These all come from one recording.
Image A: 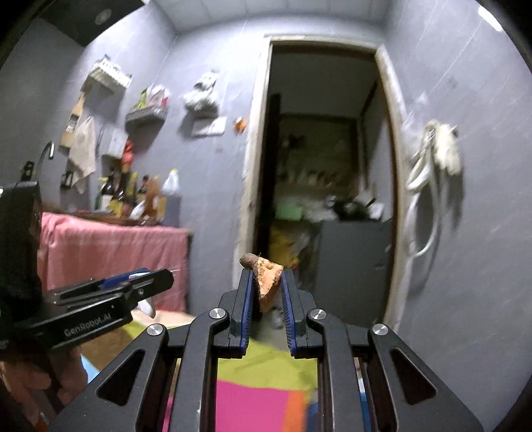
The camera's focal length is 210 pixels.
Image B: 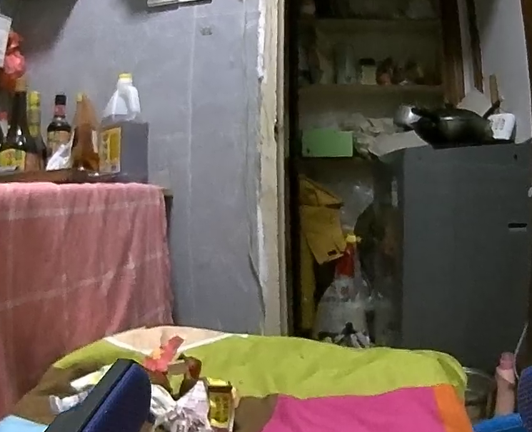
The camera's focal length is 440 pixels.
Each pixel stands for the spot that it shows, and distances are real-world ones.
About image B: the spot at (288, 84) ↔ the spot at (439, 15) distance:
1466 millimetres
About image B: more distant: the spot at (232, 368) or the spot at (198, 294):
The spot at (198, 294)
